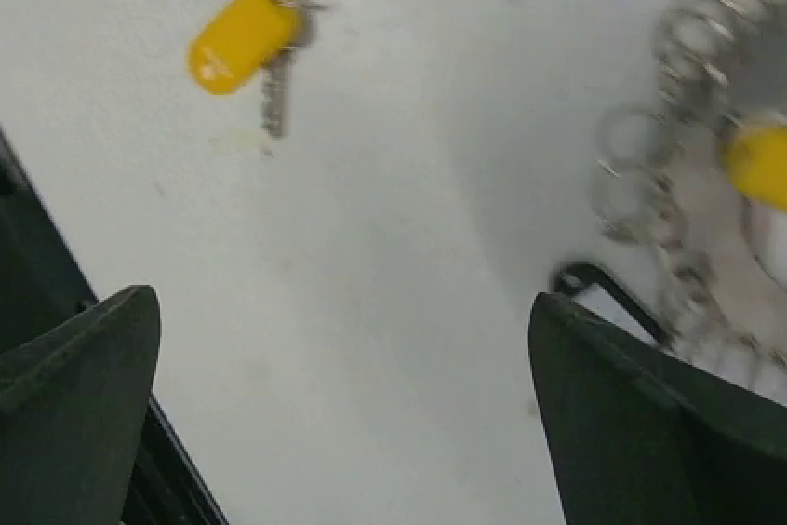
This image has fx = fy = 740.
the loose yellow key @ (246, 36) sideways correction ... 3.4 centimetres to the left
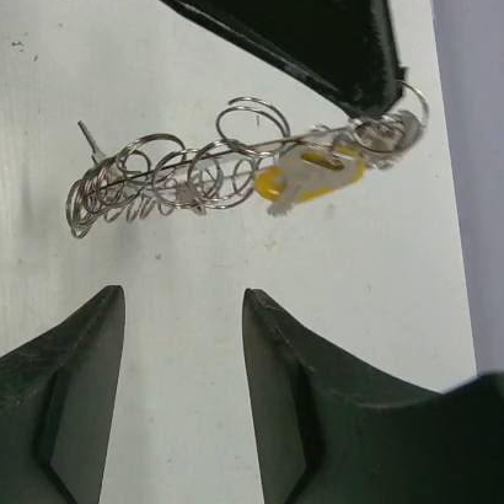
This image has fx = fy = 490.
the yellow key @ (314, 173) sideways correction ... 4.3 centimetres to the right
